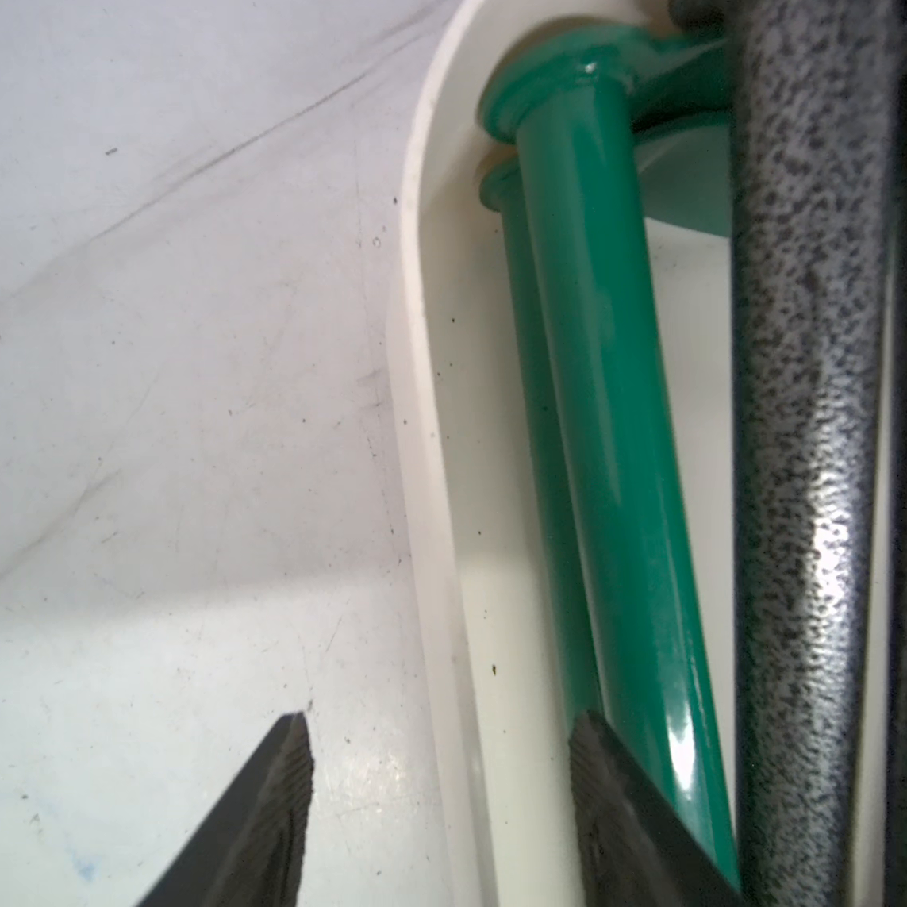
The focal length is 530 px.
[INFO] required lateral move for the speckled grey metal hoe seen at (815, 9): right
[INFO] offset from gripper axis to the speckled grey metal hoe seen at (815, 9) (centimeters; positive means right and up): 5.3, 10.3
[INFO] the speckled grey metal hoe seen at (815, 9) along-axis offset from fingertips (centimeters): 2.6
